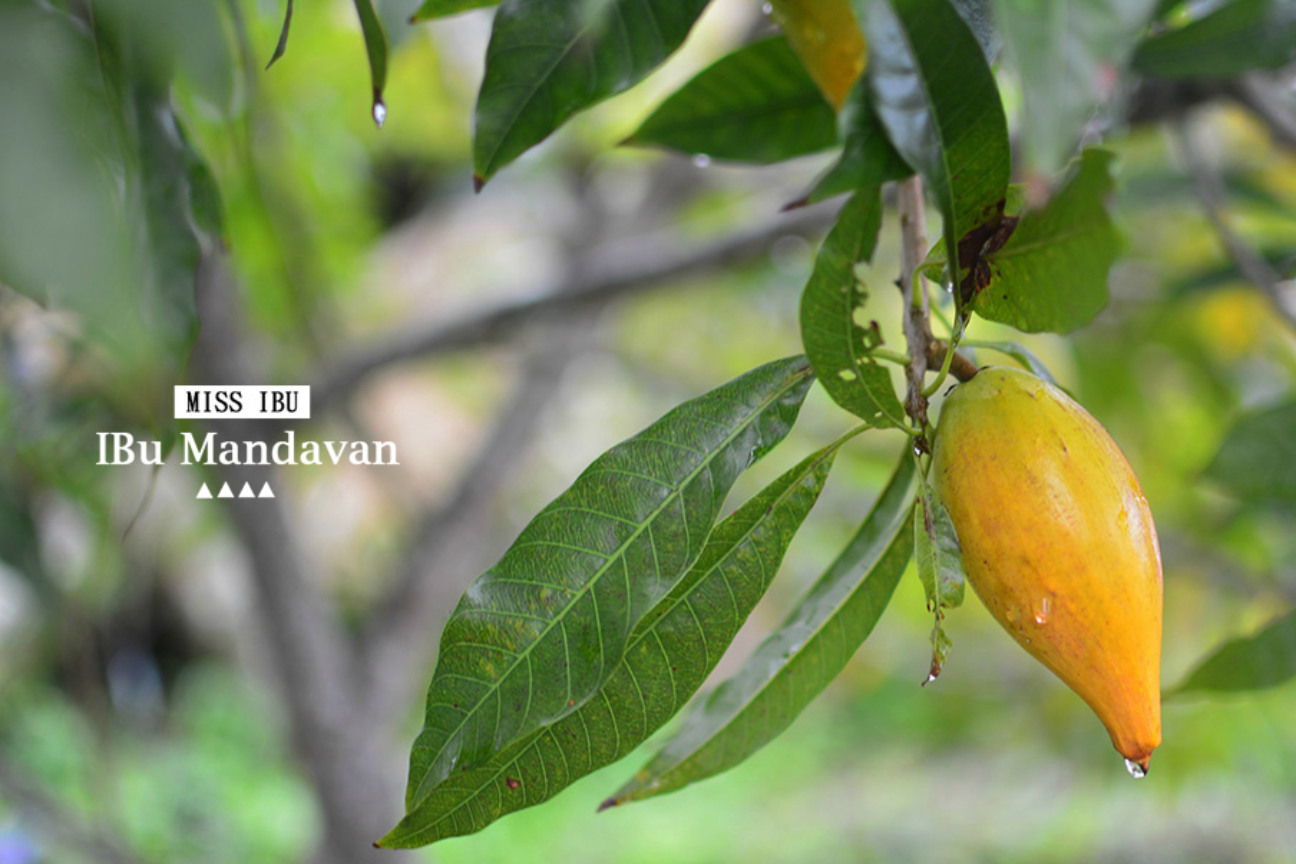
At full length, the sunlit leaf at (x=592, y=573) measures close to 15.0 centimeters.
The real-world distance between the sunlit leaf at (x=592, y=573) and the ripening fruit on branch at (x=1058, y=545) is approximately 11.5 centimeters.
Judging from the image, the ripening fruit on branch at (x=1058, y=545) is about 10.3 centimeters long.
